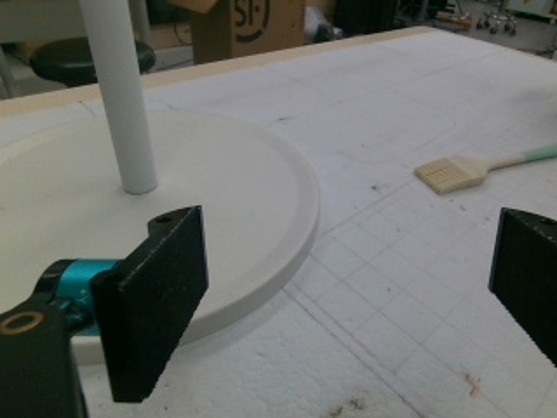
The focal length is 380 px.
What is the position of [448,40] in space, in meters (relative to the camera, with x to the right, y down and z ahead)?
(0.281, -0.279, 0.601)

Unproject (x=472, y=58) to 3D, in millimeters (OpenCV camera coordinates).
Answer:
(284, -221, 528)

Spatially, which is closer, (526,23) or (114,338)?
(114,338)

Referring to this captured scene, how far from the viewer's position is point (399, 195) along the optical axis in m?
0.25

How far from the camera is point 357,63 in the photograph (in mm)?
477

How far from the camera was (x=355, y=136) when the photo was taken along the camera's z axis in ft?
1.03

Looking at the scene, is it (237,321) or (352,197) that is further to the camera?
(352,197)

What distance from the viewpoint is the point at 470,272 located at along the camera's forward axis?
0.20m

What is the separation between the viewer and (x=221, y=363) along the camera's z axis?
154mm

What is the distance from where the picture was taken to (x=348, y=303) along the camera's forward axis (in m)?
0.18

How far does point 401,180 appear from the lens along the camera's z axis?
0.865ft

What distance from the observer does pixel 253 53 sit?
1817 mm

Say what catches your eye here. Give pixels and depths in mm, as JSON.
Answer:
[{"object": "brush", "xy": [502, 166], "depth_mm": 283}]

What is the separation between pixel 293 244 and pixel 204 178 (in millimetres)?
78

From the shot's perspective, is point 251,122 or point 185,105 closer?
point 251,122

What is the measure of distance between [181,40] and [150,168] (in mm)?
2791

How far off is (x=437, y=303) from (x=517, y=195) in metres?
0.13

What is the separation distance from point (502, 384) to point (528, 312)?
0.09 m
